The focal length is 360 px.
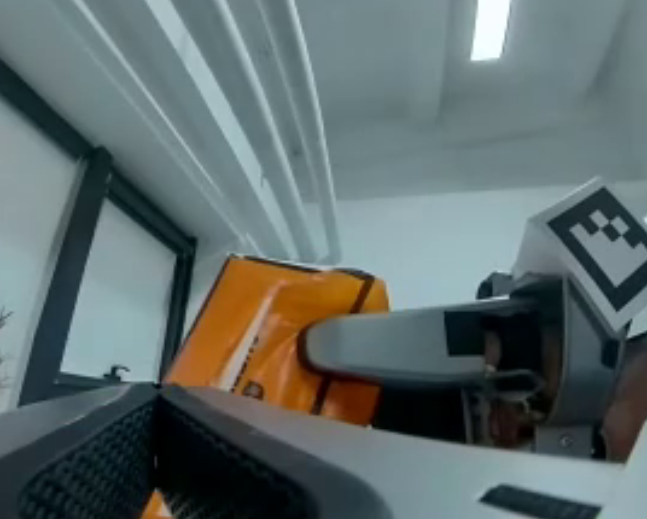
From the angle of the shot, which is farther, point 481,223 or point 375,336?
point 481,223

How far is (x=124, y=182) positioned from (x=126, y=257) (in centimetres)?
33.6

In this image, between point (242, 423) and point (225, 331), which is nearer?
point (242, 423)

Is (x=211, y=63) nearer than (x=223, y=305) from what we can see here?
No

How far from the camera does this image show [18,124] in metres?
0.803

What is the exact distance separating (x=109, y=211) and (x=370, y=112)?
8.703 feet

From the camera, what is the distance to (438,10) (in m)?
2.288

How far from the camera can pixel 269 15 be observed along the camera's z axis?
95.9cm

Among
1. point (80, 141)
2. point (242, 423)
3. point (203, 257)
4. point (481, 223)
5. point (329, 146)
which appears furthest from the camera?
point (329, 146)

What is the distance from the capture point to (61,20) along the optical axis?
2.054ft

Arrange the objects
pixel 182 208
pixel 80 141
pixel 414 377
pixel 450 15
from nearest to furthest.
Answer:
1. pixel 414 377
2. pixel 80 141
3. pixel 182 208
4. pixel 450 15

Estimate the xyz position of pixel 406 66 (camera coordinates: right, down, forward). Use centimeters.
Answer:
(73.8, -145.2, 280.9)

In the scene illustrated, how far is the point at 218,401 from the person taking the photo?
0.101 m

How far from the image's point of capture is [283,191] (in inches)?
77.77

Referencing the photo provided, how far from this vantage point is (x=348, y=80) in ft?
9.575

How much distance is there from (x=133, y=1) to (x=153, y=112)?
383 mm

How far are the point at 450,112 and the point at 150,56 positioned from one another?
2932 mm

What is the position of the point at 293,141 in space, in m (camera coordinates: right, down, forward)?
(-0.193, -0.896, 2.772)

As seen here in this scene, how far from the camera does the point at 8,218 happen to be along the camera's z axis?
2.598 feet

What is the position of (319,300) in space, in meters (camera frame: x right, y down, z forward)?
(-0.001, 0.020, 0.185)

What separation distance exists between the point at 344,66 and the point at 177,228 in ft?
6.258

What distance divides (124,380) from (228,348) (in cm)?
155.2

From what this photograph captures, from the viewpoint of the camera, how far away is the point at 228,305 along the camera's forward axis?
18.8 cm
